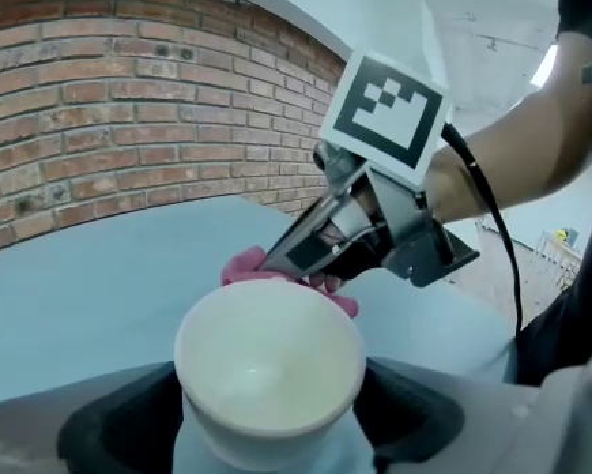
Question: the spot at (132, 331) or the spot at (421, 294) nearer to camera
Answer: the spot at (132, 331)

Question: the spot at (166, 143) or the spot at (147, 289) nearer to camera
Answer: the spot at (147, 289)

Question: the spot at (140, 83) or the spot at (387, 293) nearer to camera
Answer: the spot at (387, 293)

